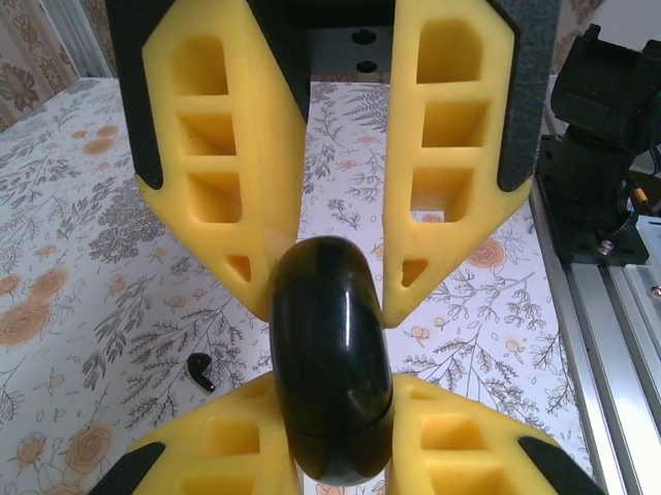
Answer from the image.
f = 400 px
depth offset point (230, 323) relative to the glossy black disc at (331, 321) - 25.8 centimeters
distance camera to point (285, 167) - 9.5 centimeters
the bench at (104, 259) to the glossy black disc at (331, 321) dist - 38.4 centimeters
